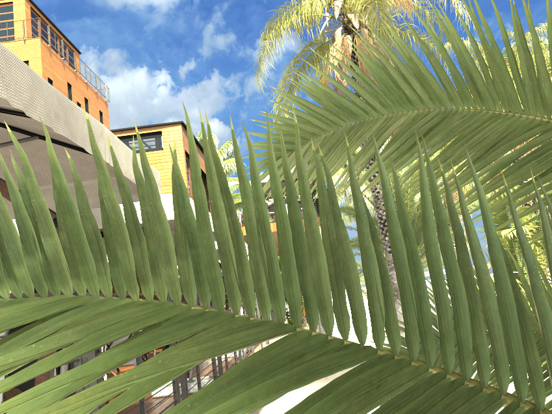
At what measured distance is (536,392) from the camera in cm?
55

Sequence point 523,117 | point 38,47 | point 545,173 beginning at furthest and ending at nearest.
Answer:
point 38,47 → point 523,117 → point 545,173

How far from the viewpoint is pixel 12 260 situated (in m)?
0.74

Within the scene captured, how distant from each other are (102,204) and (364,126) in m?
1.08

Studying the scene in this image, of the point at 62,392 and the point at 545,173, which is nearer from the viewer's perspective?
the point at 62,392

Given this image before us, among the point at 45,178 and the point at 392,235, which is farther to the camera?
the point at 45,178

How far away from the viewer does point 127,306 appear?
65 cm

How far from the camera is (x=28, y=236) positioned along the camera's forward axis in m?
0.77

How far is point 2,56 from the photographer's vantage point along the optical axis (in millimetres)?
2046

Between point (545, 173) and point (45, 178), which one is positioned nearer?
point (545, 173)

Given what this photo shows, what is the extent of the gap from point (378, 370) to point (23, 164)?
1.90 feet

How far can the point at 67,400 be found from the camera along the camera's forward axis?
425mm

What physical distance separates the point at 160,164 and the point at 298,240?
19.3 m

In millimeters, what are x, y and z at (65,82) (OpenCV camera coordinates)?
(-11611, -6905, 31949)

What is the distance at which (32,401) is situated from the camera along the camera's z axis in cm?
53

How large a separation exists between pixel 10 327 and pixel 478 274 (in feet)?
1.66

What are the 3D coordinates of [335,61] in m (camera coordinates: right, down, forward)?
(1.63, -3.96, 15.60)

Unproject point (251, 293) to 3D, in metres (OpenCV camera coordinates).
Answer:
(-0.03, 0.10, 0.64)

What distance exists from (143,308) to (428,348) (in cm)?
30

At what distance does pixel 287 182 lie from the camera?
0.73m

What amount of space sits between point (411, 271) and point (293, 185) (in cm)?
18

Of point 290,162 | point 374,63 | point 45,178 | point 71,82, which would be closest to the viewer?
point 374,63

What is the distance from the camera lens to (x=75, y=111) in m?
2.70
